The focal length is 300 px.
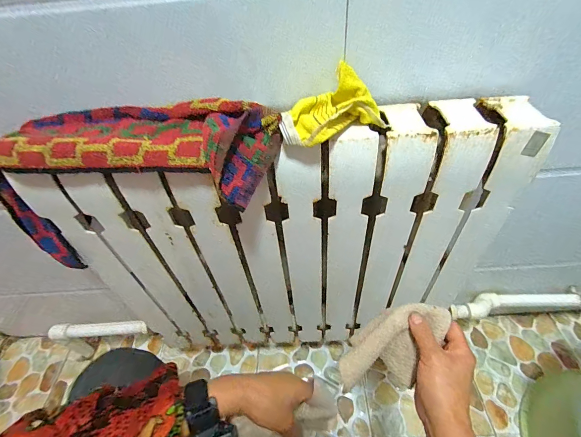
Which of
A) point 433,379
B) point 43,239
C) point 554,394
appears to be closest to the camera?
point 433,379

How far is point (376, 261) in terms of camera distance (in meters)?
0.523

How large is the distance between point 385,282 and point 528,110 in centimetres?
33.9

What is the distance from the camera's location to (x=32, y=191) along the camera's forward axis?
39.0 cm

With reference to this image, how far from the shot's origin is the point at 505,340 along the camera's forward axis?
2.805ft

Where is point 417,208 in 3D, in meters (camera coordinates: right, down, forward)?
(0.181, -0.014, 0.429)

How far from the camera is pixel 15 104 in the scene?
623mm

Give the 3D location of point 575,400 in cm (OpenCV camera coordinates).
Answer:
(64.1, 40.9, 67.8)

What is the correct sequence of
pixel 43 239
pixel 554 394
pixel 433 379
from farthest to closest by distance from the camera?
pixel 554 394 > pixel 43 239 > pixel 433 379

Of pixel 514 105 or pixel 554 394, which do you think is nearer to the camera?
pixel 514 105

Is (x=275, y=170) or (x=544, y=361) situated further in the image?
(x=544, y=361)

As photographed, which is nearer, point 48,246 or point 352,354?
point 352,354

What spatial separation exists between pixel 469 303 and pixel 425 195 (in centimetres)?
49.4

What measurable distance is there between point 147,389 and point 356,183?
0.350 meters

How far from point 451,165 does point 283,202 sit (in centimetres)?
21.8

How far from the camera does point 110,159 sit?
13.87 inches

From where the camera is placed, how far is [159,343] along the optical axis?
93.9cm

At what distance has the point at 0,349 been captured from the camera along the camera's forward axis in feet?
3.043

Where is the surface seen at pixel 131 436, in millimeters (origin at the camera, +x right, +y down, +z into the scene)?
(-160, 220, 305)

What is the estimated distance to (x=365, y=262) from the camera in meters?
0.523

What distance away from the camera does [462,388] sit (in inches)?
13.25

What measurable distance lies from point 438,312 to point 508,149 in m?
0.220

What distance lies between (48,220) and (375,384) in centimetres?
81.4
